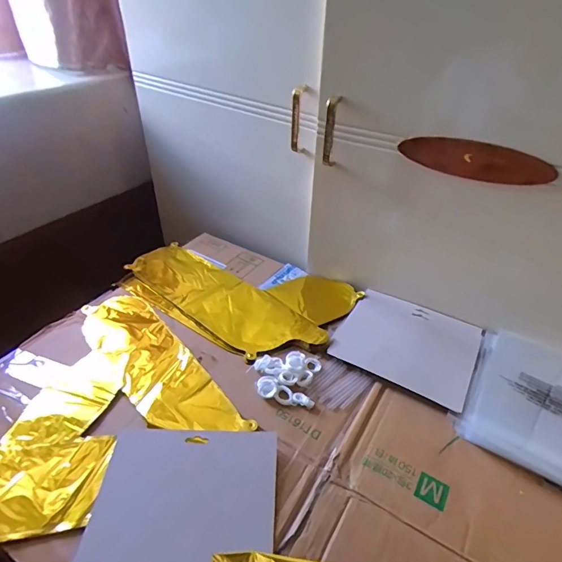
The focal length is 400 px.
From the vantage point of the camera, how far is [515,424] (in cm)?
51.5

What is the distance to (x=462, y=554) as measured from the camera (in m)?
0.411

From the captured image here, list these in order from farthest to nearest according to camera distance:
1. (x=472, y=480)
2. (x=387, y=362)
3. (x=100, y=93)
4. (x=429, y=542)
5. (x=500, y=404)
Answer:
(x=100, y=93) → (x=387, y=362) → (x=500, y=404) → (x=472, y=480) → (x=429, y=542)

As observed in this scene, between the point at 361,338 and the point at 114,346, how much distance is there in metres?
0.379

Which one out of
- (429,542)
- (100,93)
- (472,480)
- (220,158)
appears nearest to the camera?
(429,542)

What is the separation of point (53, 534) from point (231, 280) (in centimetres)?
45.4

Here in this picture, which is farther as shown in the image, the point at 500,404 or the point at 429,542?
the point at 500,404

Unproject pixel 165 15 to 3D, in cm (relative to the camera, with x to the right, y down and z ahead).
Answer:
(-29.0, -67.0, 101.7)

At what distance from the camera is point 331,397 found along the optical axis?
0.557 meters

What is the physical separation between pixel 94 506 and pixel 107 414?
118mm

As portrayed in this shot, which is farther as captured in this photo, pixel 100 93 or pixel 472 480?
pixel 100 93

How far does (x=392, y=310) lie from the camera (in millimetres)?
690

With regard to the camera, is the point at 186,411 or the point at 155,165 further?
the point at 155,165

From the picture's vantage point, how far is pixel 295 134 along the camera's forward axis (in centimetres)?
66.2

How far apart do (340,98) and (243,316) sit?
0.372 meters

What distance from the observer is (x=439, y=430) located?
0.523 meters

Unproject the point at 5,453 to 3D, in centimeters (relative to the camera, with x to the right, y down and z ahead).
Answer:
(-32.9, 20.7, 48.3)

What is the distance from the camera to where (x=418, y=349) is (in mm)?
622

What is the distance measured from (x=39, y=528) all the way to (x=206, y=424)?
197 mm

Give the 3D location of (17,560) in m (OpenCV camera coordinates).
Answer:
(-0.261, 0.276, 0.399)

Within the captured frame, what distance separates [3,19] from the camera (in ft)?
4.684

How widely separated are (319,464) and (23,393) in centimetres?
42.8

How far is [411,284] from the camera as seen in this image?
2.399 feet
